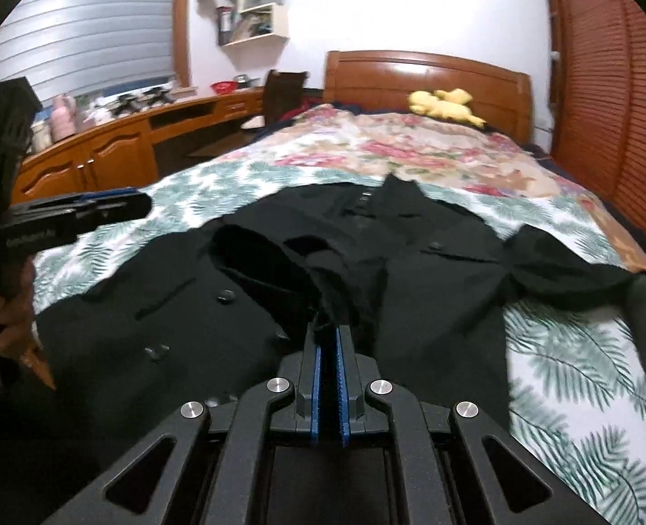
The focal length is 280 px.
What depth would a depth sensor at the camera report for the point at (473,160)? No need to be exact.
I'd say 877 mm.

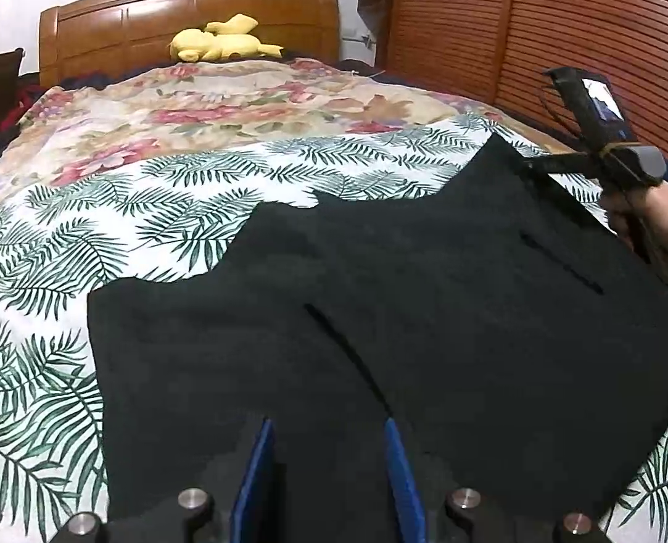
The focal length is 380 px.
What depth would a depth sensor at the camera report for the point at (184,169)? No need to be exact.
I'd say 534 mm.

